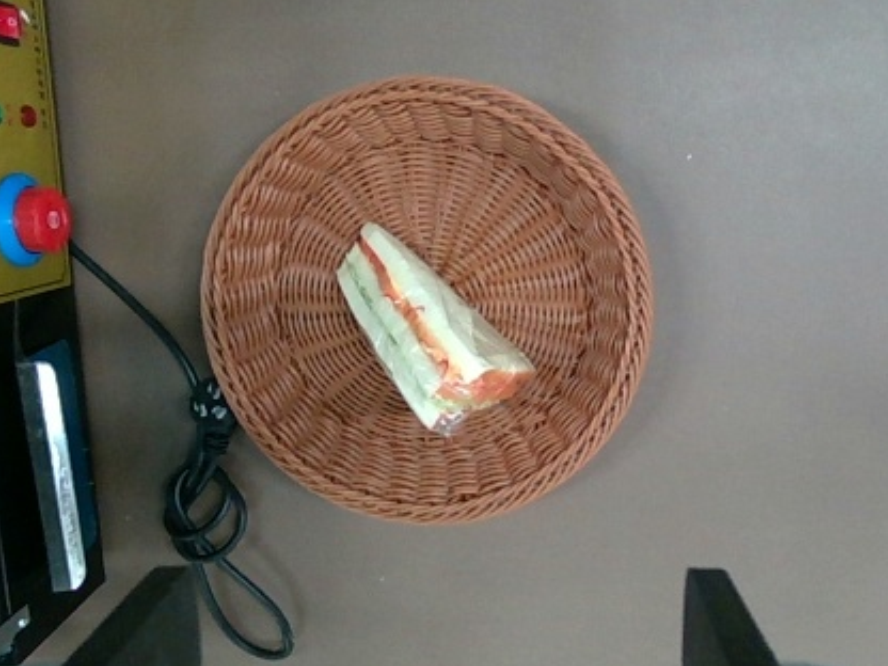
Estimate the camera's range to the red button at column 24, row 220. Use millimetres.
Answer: 502 millimetres
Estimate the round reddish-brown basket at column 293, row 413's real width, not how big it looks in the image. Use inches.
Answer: 11.4 inches
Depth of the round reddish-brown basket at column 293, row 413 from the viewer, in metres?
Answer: 0.573 metres
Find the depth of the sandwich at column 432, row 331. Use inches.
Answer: 19.2 inches
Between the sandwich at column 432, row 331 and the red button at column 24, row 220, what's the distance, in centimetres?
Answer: 26.0 centimetres
